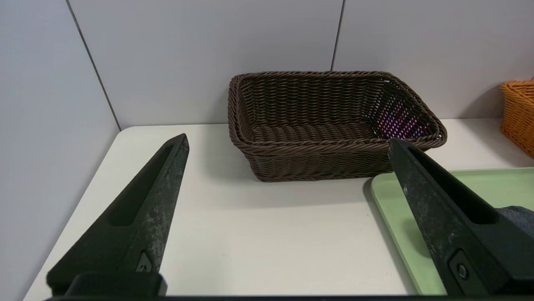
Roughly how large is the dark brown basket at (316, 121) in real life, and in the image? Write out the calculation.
Physical span ~ 29.3 cm
Opposite edges: (229, 127), (440, 121)
Apparent span = sqrt((440 - 229)**2 + (127 - 121)**2) = 211 px
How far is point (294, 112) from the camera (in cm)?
50.3
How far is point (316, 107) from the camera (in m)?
0.502
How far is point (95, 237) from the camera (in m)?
0.069
